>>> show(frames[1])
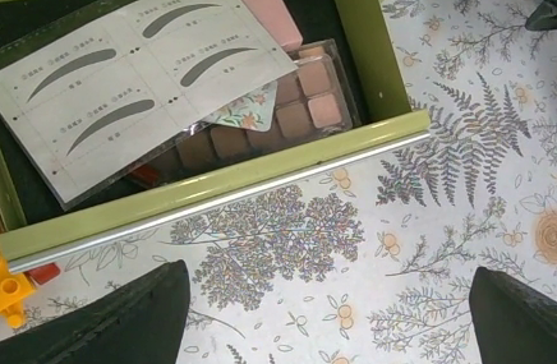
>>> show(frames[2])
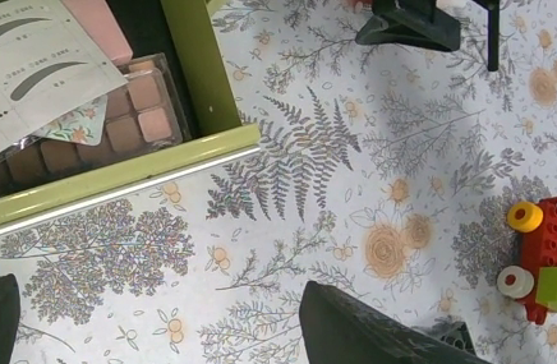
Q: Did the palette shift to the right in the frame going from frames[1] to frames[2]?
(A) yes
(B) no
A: B
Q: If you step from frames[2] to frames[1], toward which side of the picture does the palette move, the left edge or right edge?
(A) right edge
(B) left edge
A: A
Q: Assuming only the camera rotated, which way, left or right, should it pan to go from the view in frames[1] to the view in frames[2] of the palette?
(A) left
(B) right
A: B
